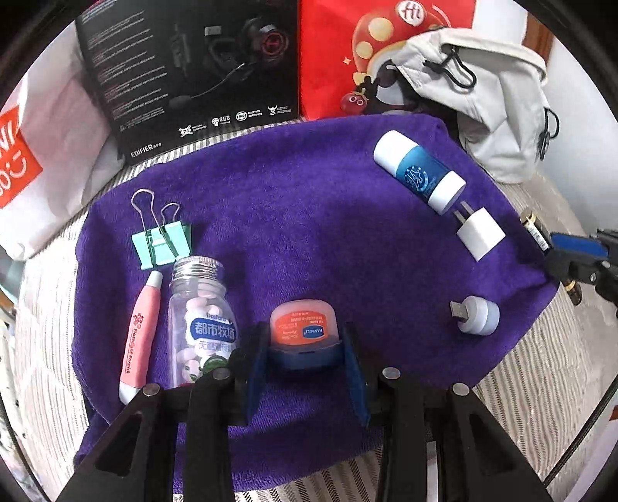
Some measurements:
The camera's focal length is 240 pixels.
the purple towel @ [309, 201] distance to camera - 170 millimetres
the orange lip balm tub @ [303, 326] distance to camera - 110 millimetres
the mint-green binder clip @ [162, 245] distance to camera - 137 millimetres
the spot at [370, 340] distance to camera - 126 millimetres
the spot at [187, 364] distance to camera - 86 millimetres
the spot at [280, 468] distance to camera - 90 millimetres
